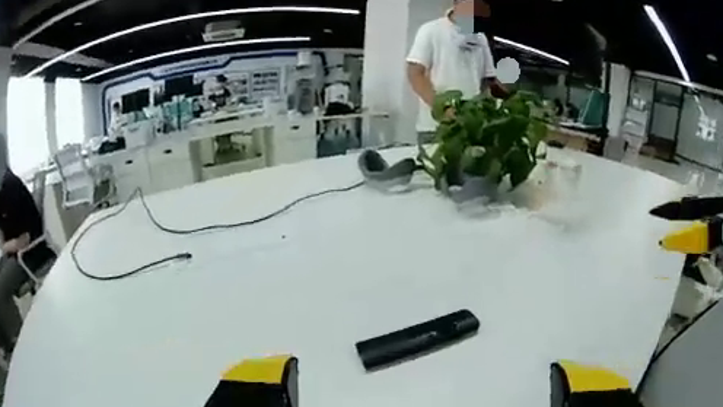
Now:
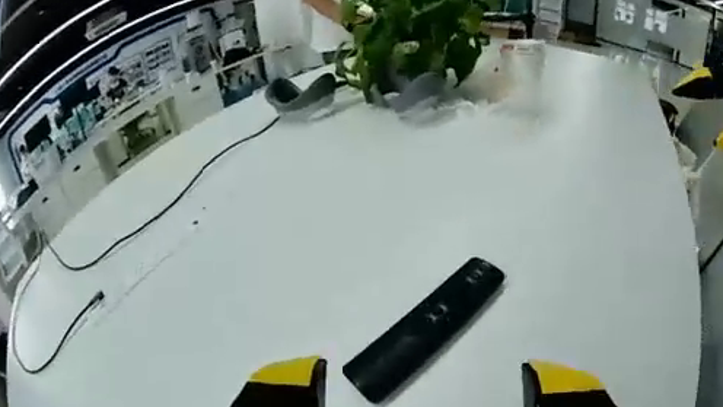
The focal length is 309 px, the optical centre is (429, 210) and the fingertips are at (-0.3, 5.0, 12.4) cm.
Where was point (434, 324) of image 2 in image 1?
[424, 339]
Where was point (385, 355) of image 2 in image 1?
[386, 345]
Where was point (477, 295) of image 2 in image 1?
[457, 331]
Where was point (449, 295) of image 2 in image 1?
[437, 326]
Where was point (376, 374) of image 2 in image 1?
[377, 354]
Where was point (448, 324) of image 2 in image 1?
[430, 340]
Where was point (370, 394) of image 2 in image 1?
[367, 363]
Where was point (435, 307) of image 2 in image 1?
[426, 329]
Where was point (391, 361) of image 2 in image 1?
[387, 349]
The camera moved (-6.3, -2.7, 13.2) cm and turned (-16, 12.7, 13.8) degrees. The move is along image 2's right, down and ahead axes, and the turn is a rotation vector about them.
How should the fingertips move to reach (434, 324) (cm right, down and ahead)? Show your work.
Match in image 1: (424, 339)
Lens distortion: too large to triangulate
Depth ≈ 21.6 cm
Right of the camera ≈ 0.4 cm
Down from the camera ≈ 8.4 cm
Offset = (right, down, depth) - fingertips = (0.4, 8.4, 21.6) - (-0.3, 5.0, 12.4) = (0.7, 3.4, 9.2) cm
Between the fingers? no
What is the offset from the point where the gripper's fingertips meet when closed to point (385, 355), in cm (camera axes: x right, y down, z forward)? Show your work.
Match in image 1: (386, 345)
Lens distortion: small
Without the rotation = (386, 345) rotated by (16, -12.7, -13.8) degrees = (343, 269)
Disparity in y = 269 - 355 = -86 px
Pixels from centre = 269 - 210 = 59 px
Depth = (focal length * move down - pixels from centre * move ahead) / disparity = (309 * (-2.7) - 59 * 13.2) / (-86) = (-834.3 - 778.8) / (-86) = -1613.1 / (-86) = 18.8 cm
Right of the camera ≈ -2.9 cm
Down from the camera ≈ 9.7 cm
Offset = (right, down, depth) - fingertips = (-2.9, 9.7, 18.8) - (-0.3, 5.0, 12.4) = (-2.6, 4.7, 6.4) cm
Between the fingers? no
